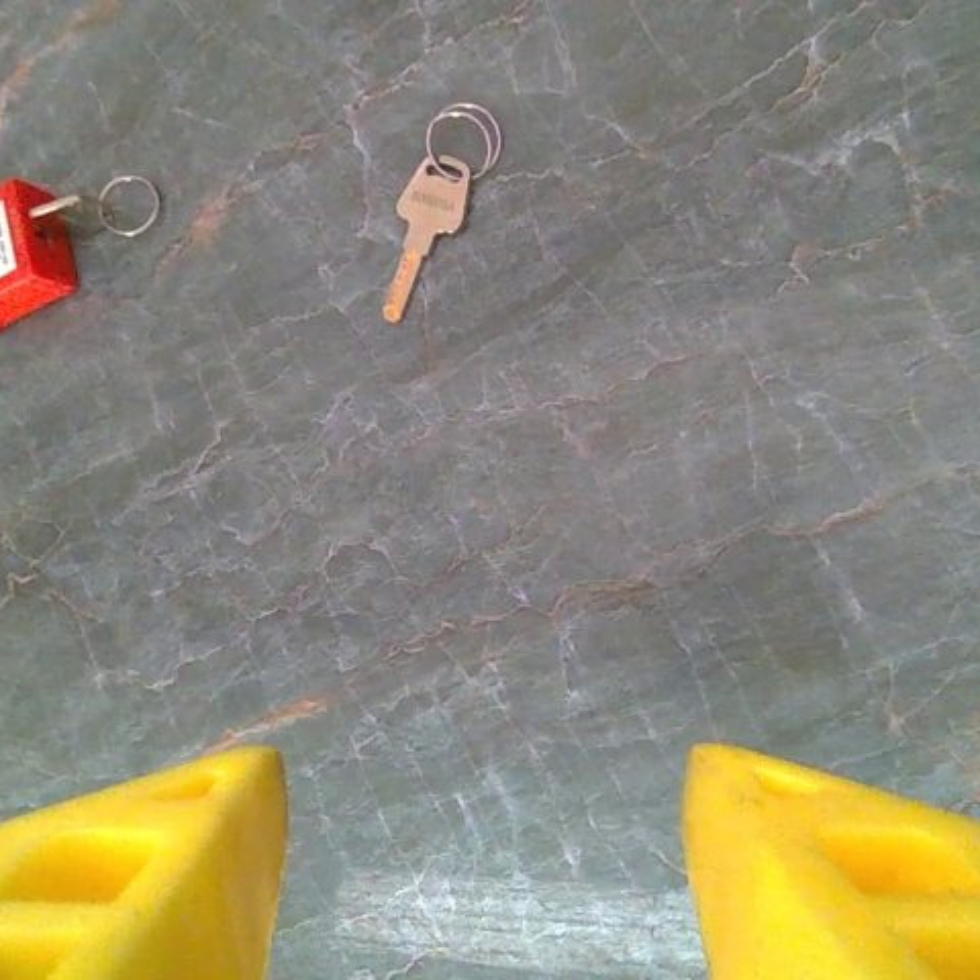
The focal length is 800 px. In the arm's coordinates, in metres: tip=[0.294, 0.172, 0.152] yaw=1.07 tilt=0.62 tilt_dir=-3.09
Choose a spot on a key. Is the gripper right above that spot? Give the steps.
Key: pixel (427, 215)
Going straight down, the gripper lands at: (656, 640)
Offset right in the picture ≈ -0.066 m
Offset up in the picture ≈ 0.127 m
Picture right, in the arm's axes = (cos(yaw), sin(yaw)) = (cos(1.07), sin(1.07)) = (0.480, 0.877)
Picture up, in the arm's axes = (-sin(yaw), cos(yaw)) = (-0.877, 0.480)
Move = offset right × picture right + offset up × picture up = -0.066 × (0.480, 0.877) + 0.127 × (-0.877, 0.480) = (-0.143, 0.003) m
Goal = tip + move = (0.294, 0.172) + (-0.143, 0.003) = (0.151, 0.175) m
Length of the move = √((-0.143)² + 0.003²) = 0.143 m
Lined up (within 0.02 m)? 0.143 ≥ 0.02, so no
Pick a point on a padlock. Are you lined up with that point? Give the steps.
Padlock: pixel (7, 254)
Going straight down, the gripper lands at: (656, 640)
Offset right in the picture ≈ -0.216 m
Offset up in the picture ≈ 0.127 m
Picture right, in the arm's axes = (cos(yaw), sin(yaw)) = (cos(1.07), sin(1.07)) = (0.480, 0.877)
Picture up, in the arm's axes = (-sin(yaw), cos(yaw)) = (-0.877, 0.480)
Move = offset right × picture right + offset up × picture up = -0.216 × (0.480, 0.877) + 0.127 × (-0.877, 0.480) = (-0.215, -0.128) m
Goal = tip + move = (0.294, 0.172) + (-0.215, -0.128) = (0.079, 0.044) m
Length of the move = √((-0.215)² + (-0.128)²) = 0.250 m
Lined up (within 0.02 m)? 0.250 ≥ 0.02, so no
